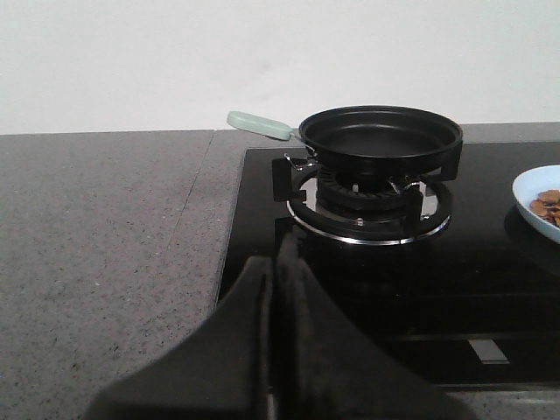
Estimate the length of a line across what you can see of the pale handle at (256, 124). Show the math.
Actual size ≈ 6.3 cm
Endpoints: (227, 117), (291, 134)
Size in pixels = √((291 − 227)² + (134 − 117)²) = 66 px
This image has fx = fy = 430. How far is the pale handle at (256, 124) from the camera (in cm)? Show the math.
Depth = focal length × actual size / size in pixels = 430 × 6.3 / 66 = 41.0 cm
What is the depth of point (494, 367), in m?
0.284
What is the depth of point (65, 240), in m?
0.441
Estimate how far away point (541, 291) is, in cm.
34.7
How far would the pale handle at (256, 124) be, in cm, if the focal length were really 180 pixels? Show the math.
Depth = focal length × actual size / size in pixels = 180 × 6.3 / 66 = 17.2 cm
